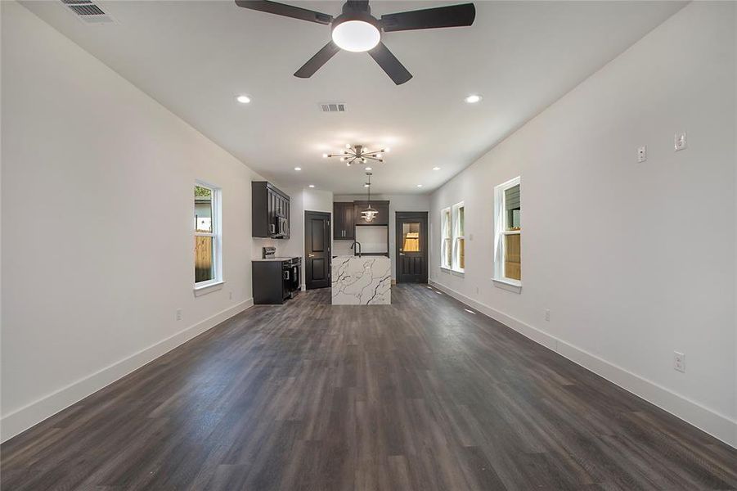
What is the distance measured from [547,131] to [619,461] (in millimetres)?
3139

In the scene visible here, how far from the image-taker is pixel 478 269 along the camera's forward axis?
18.3 feet

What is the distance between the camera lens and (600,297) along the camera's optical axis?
2795 millimetres

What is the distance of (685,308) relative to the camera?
2078 millimetres

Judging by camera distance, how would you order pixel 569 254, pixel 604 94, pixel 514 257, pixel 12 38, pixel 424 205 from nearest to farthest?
pixel 12 38, pixel 604 94, pixel 569 254, pixel 514 257, pixel 424 205

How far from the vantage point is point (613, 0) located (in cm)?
198

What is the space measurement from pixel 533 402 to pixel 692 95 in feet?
7.59

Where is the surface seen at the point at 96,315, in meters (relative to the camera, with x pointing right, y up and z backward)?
(-2.24, -0.58, -2.59)

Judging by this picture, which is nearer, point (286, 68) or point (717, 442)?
point (717, 442)

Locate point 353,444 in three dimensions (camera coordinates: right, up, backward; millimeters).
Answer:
(-85, -1152, -1821)

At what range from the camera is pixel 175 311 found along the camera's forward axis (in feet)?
12.1

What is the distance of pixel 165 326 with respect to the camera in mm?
3490

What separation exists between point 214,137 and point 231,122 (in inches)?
28.5

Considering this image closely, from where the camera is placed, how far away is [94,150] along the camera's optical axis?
2580mm

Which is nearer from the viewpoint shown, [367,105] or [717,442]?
[717,442]

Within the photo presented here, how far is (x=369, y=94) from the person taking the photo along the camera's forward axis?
3.17 m

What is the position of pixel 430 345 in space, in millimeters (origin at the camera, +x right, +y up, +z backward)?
(725, -1169, -3672)

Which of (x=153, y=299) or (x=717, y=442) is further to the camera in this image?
(x=153, y=299)

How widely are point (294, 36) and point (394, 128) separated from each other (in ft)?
6.51

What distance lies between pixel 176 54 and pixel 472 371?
3.67 metres

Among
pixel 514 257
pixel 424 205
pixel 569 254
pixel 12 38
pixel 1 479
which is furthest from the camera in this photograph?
pixel 424 205

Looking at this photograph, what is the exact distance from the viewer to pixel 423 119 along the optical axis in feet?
12.5

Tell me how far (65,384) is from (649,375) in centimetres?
429
